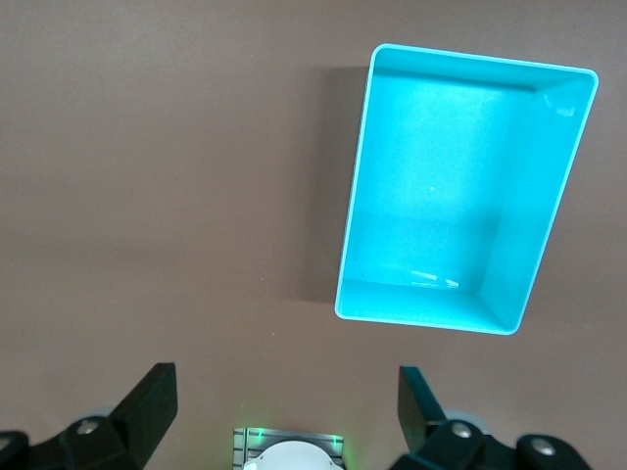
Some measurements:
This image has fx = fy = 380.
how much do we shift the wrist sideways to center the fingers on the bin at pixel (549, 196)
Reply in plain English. I'd say 28.1 centimeters right.
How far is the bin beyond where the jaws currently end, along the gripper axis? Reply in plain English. About 27.6 centimeters.
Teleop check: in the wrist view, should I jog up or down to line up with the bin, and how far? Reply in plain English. Should be 7.4 centimeters up.
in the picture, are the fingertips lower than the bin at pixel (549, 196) Yes.
